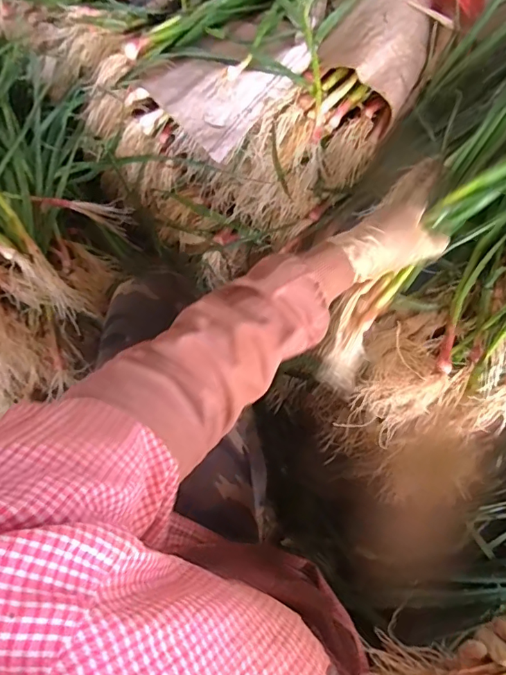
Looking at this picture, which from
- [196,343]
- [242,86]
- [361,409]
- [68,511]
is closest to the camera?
[68,511]

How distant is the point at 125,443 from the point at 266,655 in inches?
5.42

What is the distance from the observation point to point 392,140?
0.653 meters

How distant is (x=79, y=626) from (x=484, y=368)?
0.424 m

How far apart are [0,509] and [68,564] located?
0.035m

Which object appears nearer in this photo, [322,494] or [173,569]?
[173,569]

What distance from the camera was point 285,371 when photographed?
24.50 inches

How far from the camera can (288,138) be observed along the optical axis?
0.602 metres

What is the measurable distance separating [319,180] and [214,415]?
0.367m

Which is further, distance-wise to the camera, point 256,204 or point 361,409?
point 256,204

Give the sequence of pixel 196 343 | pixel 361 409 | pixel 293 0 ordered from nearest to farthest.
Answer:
pixel 196 343, pixel 361 409, pixel 293 0

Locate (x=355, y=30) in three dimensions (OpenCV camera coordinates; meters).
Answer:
(0.134, -0.392, 0.628)

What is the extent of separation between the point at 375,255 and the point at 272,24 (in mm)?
431

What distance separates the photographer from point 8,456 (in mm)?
234

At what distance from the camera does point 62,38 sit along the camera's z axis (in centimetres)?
73.3

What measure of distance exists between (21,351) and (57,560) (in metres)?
0.451

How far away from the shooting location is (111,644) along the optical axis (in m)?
0.189

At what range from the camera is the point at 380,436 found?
1.657 ft

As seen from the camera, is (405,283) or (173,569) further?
(405,283)

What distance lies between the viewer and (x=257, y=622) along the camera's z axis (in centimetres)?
25.6

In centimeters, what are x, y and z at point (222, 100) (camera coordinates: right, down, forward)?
(-3.5, -29.1, 61.6)

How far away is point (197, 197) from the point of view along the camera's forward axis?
0.667 meters

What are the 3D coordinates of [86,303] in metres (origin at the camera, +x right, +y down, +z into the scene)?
(-0.197, -0.039, 0.601)
